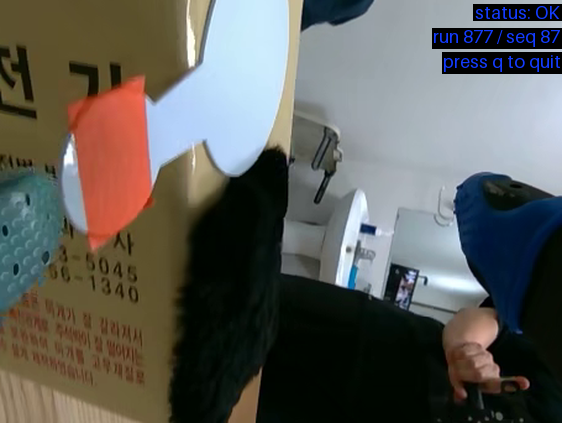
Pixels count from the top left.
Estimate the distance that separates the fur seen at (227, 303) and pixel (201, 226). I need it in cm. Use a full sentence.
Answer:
The distance separating the fur seen at (227, 303) and pixel (201, 226) is roughly 3 centimeters.
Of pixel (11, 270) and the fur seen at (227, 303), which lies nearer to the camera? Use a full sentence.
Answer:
Weighing pixel (11, 270) against the fur seen at (227, 303) for camera distance, the nearer is pixel (11, 270).
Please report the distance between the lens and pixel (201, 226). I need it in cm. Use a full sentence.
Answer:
Judging by eye, pixel (201, 226) is 14 centimeters from the camera.
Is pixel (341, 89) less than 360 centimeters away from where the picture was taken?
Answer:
yes
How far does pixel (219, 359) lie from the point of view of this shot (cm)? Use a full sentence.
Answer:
The distance from the camera to pixel (219, 359) comes out to 16 centimeters.
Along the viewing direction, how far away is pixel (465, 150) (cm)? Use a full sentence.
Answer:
From the viewpoint of this photo, pixel (465, 150) is 221 centimeters away.
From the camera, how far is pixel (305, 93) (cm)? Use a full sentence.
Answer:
The distance from the camera to pixel (305, 93) is 216 centimeters.
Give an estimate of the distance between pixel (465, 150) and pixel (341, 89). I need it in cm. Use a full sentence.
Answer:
Pixel (465, 150) and pixel (341, 89) sit about 67 centimeters from each other.
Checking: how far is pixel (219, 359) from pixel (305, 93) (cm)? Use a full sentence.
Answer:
The straight-line distance between pixel (219, 359) and pixel (305, 93) is 209 centimeters.
